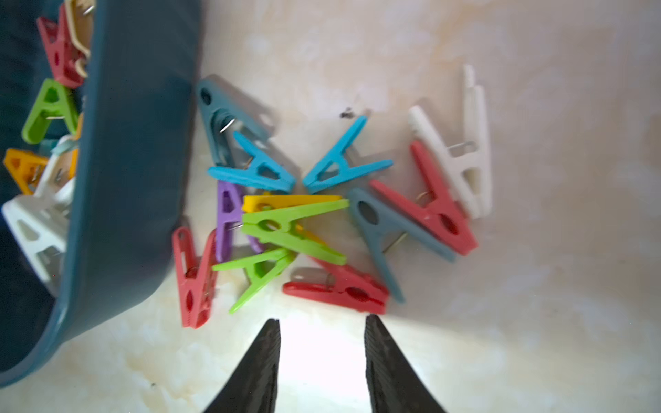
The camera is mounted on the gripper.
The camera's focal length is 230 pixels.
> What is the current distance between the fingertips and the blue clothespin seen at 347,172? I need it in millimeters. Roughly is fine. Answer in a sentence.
The blue clothespin seen at 347,172 sits 73 mm from the gripper's fingertips.
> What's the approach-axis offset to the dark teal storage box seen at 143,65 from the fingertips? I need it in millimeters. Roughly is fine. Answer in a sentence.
Along the tool axis, the dark teal storage box sits beyond the tool tip by 59 mm.
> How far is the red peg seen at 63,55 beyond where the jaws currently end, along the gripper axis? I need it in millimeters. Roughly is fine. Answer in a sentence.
Measured along the approach axis, the fingertips are short of the red peg seen at 63,55 by 127 mm.
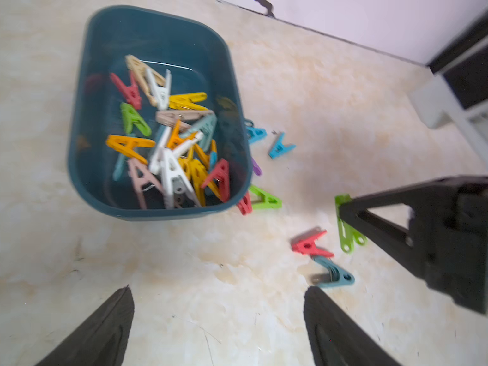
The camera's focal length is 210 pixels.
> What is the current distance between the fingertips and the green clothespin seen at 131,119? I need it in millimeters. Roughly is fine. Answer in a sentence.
The green clothespin seen at 131,119 sits 224 mm from the gripper's fingertips.
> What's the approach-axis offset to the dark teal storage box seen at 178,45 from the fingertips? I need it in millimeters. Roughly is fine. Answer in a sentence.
Along the tool axis, the dark teal storage box sits beyond the tool tip by 287 mm.
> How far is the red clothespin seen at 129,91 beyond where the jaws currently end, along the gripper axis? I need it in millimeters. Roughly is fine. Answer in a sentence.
Measured along the approach axis, the fingertips are short of the red clothespin seen at 129,91 by 225 mm.
